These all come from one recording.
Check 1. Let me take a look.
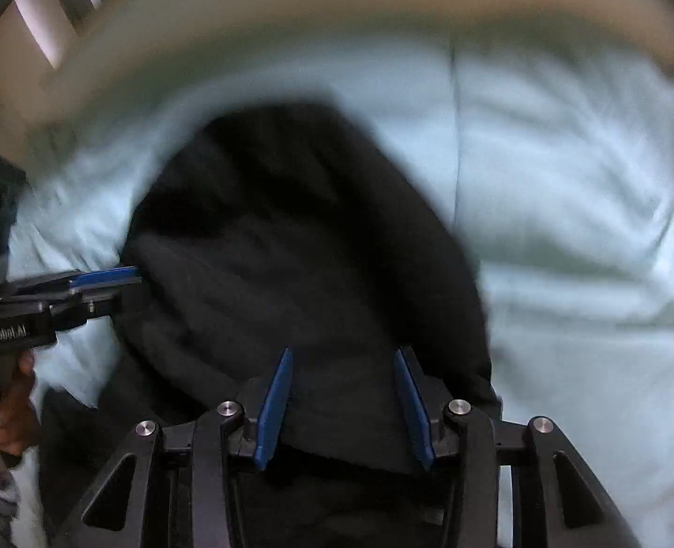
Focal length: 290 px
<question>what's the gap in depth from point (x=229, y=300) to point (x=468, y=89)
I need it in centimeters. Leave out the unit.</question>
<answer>2.9</answer>
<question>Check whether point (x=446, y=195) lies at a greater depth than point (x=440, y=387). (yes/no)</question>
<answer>yes</answer>
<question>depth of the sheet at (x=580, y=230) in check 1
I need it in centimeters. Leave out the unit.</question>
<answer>11.8</answer>
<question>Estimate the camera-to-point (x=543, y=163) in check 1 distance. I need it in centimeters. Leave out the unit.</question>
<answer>14.1</answer>
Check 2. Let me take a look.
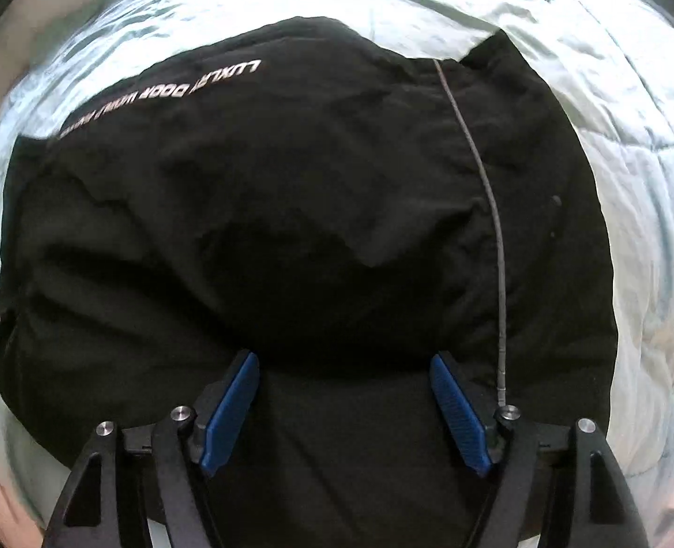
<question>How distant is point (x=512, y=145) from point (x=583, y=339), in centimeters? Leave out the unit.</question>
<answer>10.8</answer>
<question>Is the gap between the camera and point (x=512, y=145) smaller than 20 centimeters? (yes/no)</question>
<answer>yes</answer>
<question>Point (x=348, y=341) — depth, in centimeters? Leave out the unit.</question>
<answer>11.0</answer>
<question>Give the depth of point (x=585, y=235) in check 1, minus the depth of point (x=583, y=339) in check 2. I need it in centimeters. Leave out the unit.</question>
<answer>2.3</answer>
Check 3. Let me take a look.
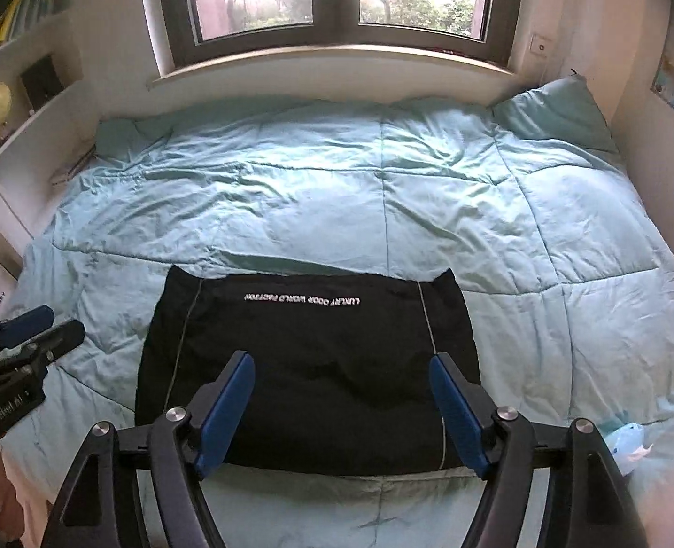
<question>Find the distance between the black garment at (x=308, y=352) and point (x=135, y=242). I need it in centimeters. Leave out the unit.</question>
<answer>53.9</answer>
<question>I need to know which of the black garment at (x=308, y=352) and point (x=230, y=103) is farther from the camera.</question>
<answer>point (x=230, y=103)</answer>
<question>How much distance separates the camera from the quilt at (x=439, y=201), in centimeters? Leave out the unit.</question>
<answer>60.9</answer>
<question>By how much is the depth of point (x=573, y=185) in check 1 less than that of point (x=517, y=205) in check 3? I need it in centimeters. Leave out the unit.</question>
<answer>43.0</answer>
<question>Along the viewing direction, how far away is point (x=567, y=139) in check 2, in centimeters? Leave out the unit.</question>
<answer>11.5</answer>
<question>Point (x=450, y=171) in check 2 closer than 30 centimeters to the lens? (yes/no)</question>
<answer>yes</answer>
